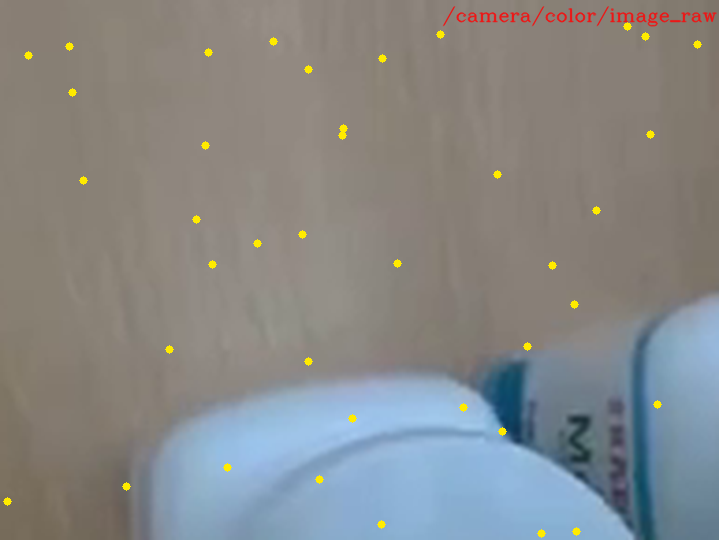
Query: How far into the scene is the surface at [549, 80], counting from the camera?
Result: About 0.195 meters.
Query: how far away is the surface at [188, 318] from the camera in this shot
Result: About 0.174 meters.
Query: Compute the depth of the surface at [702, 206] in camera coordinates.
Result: About 0.198 meters.
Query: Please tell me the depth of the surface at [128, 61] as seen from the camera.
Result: About 0.179 meters.
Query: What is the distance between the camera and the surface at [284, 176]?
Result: About 0.182 meters.
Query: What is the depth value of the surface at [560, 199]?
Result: About 0.192 meters.
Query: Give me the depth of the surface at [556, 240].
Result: About 0.191 meters.
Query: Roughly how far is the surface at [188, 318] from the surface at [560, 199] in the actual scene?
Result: About 0.061 meters.
